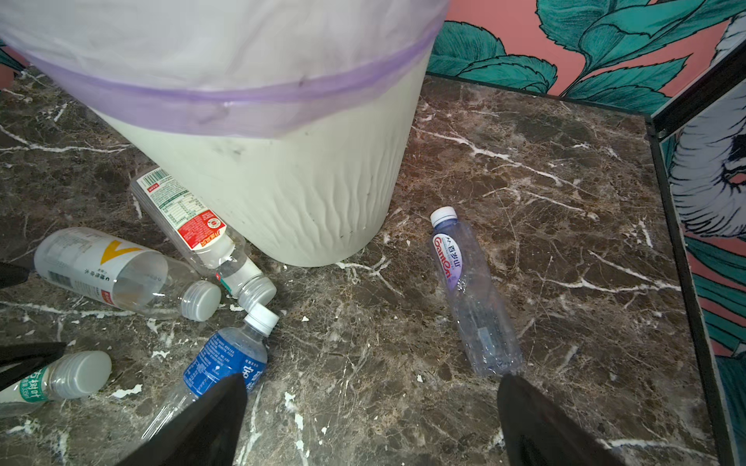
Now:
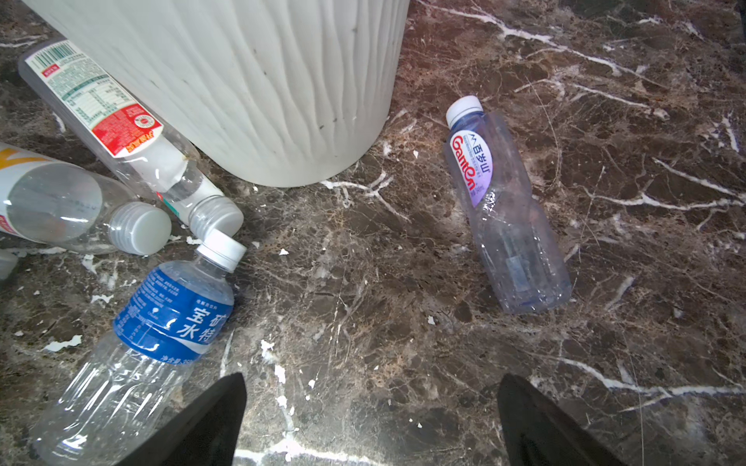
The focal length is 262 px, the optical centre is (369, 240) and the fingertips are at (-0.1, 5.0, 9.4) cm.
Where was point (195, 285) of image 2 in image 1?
[245, 348]
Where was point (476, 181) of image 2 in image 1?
[451, 272]
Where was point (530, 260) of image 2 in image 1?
[495, 331]
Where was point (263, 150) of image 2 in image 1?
[299, 248]
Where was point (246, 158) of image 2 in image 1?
[286, 252]
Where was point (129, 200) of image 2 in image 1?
[194, 279]
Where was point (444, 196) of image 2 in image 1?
[429, 277]
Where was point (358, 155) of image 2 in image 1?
[365, 244]
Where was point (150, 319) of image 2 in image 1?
[213, 374]
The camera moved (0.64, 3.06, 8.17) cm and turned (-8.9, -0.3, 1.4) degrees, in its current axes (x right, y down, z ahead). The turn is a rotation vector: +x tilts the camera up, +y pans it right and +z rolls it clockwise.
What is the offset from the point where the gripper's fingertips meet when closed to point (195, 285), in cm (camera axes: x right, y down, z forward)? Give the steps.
Same point in image 1: (245, 348)
Lens distortion: small
Without the rotation = (245, 348) rotated by (8.9, 0.3, -1.4) degrees = (255, 305)
Disparity in x = 255 − 195 = 60 px
Pixels from centre = 255 − 369 = -114 px
Depth = (focal length × move right − pixels from centre × move ahead) ÷ disparity = (262 × 0.64 − (-114) × 8.17) ÷ 60 = (167.68 − (-931.38)) ÷ 60 = 1099.06 ÷ 60 = 18.3 cm
Right of the camera ≈ -12.2 cm
Down from the camera ≈ 2.9 cm
From the fingertips = (right, down, depth) − fingertips = (-12.2, 2.9, 18.3) − (-0.1, 5.0, 9.4) = (-12.1, -2.1, 8.9) cm
Between the fingers? no
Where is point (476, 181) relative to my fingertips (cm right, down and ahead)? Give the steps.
Same point in image 1: (451, 272)
Lens distortion: small, but non-square pixels can throw off triangulation
Estimated depth ≈ 21.6 cm
Right of the camera ≈ 8.8 cm
Down from the camera ≈ -4.6 cm
From the fingertips = (right, down, depth) − fingertips = (8.8, -4.6, 21.6) − (-0.1, 5.0, 9.4) = (8.9, -9.6, 12.2) cm
Between the fingers? no
